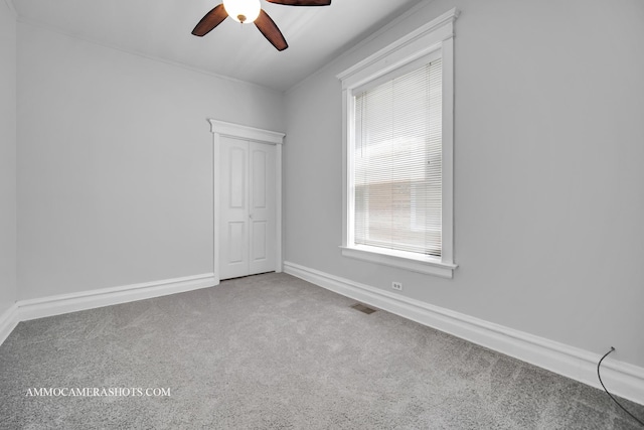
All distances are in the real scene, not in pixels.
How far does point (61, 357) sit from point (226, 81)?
12.0 ft

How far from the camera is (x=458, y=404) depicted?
5.21 feet

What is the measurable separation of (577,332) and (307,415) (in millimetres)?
1759

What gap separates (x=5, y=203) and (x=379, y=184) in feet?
11.6

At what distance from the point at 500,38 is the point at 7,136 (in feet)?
13.9

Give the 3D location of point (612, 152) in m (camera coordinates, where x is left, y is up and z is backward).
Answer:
(-1.72, 0.37, -1.70)

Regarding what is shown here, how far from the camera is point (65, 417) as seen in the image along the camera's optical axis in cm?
148

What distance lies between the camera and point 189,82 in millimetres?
3830

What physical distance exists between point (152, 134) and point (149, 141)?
0.32ft

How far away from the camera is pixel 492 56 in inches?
86.6

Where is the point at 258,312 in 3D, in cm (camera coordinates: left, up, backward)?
(66, -101, -297)

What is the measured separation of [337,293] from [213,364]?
186 centimetres

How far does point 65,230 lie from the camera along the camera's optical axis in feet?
9.98

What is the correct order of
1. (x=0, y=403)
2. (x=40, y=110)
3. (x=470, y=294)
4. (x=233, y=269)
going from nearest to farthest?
1. (x=0, y=403)
2. (x=470, y=294)
3. (x=40, y=110)
4. (x=233, y=269)

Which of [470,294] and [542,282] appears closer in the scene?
[542,282]

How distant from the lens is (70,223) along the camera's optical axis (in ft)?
10.1

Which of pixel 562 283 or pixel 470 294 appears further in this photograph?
pixel 470 294

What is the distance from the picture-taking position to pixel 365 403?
5.24 feet

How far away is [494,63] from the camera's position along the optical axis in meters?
2.19

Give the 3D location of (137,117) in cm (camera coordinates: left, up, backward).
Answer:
(223, 118, -345)

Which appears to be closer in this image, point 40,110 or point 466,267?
point 466,267

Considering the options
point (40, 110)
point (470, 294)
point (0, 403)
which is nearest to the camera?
point (0, 403)

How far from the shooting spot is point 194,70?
3.87 meters
